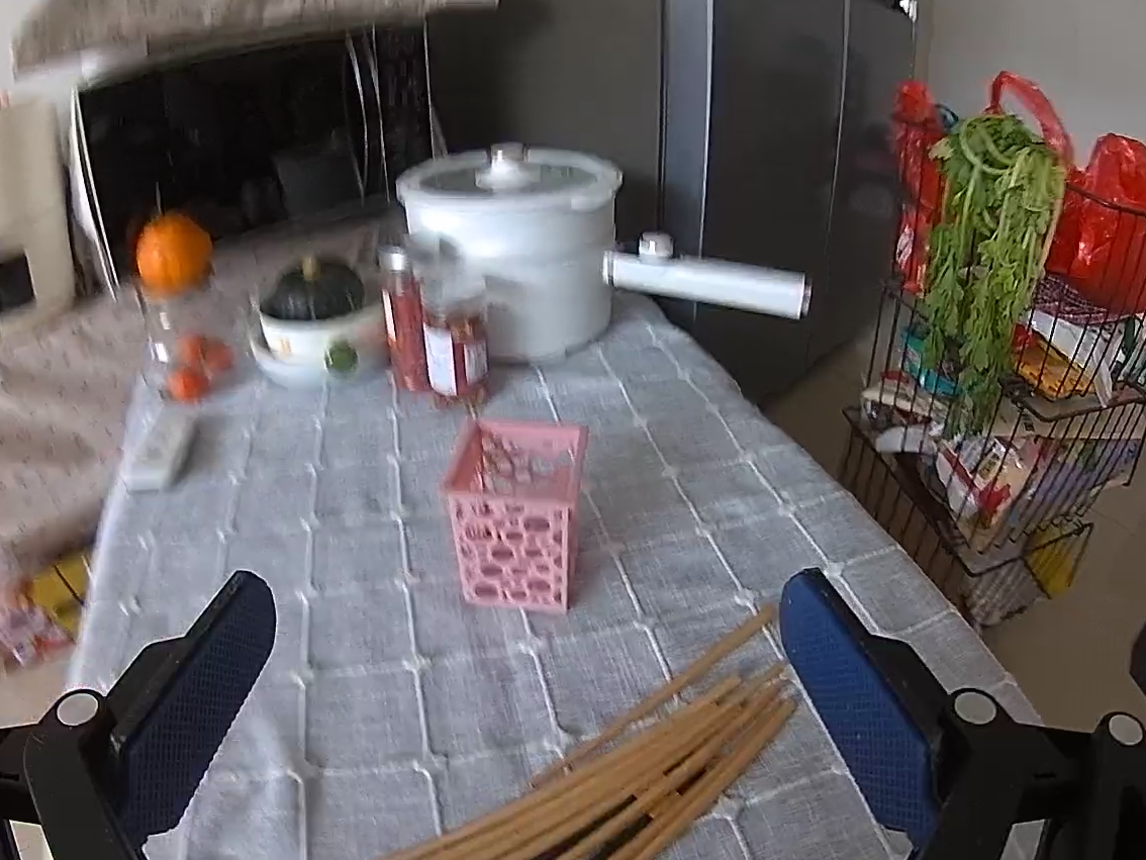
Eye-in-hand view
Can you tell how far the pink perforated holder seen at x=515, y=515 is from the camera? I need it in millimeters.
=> Somewhere near 347 millimeters.
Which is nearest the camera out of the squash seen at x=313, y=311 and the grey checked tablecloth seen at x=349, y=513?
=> It looks like the grey checked tablecloth is nearer.
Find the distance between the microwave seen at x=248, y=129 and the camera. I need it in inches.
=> 24.8 inches, roughly.
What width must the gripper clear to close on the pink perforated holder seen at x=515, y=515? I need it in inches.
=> About 2.9 inches, judging by the image.
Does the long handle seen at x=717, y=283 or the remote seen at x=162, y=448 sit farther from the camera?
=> I think the long handle.
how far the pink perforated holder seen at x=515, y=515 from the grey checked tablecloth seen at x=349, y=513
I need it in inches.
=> ~7.2 inches
